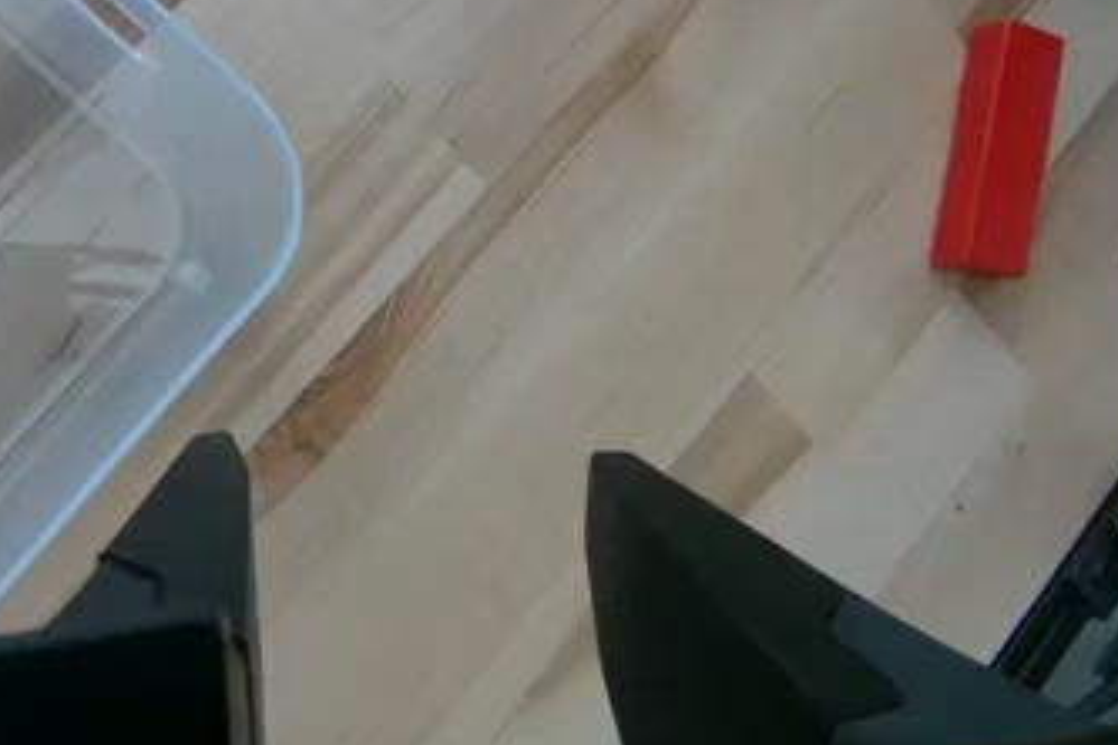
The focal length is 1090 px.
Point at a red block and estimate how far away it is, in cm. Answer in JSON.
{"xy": [1018, 55], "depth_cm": 31.9}
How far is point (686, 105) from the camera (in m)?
0.30
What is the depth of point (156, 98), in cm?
25.9
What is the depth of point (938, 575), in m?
0.33
